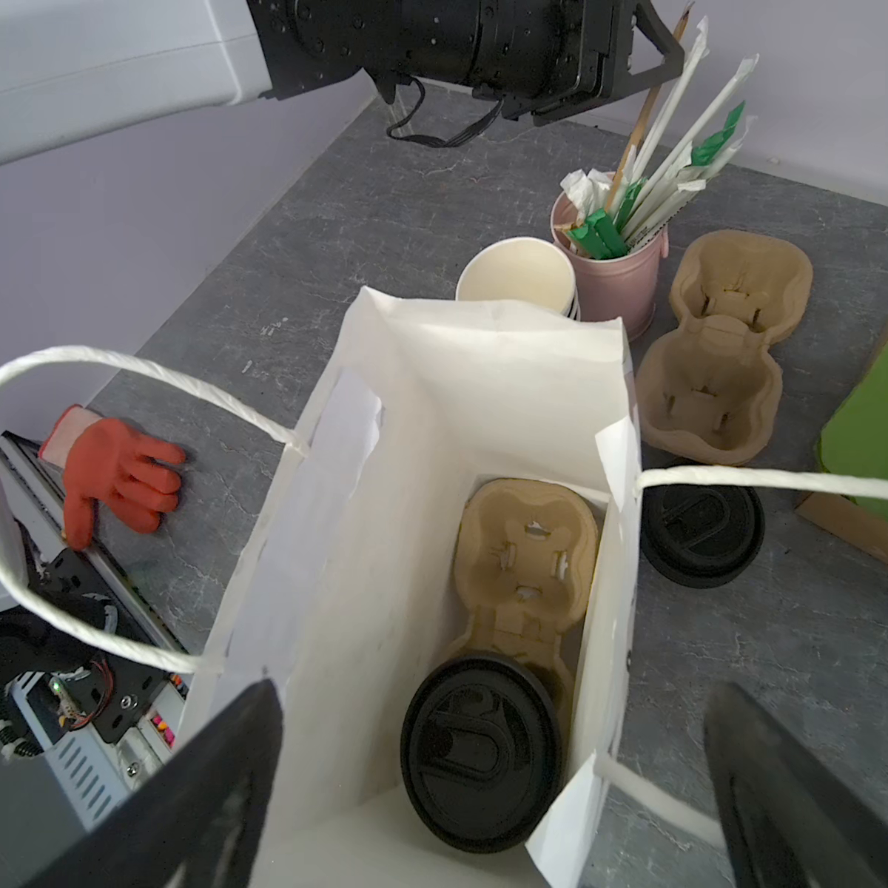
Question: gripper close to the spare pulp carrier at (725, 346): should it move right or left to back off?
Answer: left

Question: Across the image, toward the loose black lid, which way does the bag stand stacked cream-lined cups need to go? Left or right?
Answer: right

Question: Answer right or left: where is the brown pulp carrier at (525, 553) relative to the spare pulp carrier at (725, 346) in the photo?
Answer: left

